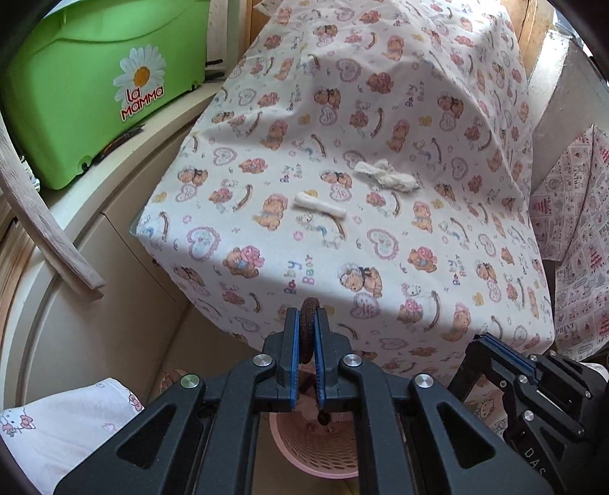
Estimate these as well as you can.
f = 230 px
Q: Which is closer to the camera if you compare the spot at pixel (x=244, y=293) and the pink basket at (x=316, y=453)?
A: The spot at pixel (x=244, y=293).
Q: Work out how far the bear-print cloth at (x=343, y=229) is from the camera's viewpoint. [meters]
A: 0.218 m.
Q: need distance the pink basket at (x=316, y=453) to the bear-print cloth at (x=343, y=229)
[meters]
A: 0.405 m.
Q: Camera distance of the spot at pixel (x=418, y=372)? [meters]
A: 0.258 m.
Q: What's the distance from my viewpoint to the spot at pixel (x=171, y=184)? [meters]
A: 0.226 m.
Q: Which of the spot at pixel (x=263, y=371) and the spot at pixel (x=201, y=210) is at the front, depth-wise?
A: The spot at pixel (x=263, y=371).
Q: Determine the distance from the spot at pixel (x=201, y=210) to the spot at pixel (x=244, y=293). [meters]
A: 0.092 m.
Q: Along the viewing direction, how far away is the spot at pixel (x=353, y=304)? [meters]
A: 0.181 m.
